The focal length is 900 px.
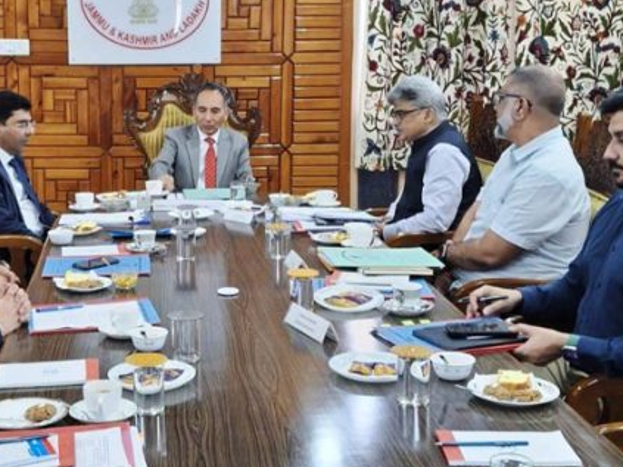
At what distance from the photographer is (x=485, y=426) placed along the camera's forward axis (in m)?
1.54

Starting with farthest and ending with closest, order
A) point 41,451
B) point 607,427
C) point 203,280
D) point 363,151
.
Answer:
point 363,151, point 203,280, point 607,427, point 41,451

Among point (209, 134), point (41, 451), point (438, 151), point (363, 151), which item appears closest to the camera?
point (41, 451)

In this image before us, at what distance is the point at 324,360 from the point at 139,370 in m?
0.48

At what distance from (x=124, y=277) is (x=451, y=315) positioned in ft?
2.81

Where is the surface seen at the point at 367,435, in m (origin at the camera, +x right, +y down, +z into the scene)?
(0.09, 0.33, 1.49)

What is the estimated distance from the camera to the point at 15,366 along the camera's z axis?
1775mm

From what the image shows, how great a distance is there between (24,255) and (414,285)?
1.89 metres

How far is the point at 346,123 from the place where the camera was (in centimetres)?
569

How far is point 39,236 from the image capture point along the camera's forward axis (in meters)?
3.84

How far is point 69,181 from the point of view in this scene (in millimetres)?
5508

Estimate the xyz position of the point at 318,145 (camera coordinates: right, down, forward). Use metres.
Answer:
(0.05, -0.56, 5.70)

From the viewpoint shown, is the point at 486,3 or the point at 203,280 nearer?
the point at 203,280

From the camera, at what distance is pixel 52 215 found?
4.15 meters

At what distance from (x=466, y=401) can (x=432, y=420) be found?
0.41 feet

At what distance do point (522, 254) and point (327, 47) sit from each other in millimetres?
2822

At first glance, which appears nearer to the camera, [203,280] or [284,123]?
[203,280]

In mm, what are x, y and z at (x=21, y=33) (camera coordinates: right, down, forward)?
(-1733, -1200, 5270)

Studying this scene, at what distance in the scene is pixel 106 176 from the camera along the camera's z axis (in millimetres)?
5522

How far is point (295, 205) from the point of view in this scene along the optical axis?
3.90 meters

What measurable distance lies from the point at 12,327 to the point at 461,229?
2.07m

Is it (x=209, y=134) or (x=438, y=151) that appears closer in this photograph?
(x=438, y=151)

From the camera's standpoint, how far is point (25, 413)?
151cm
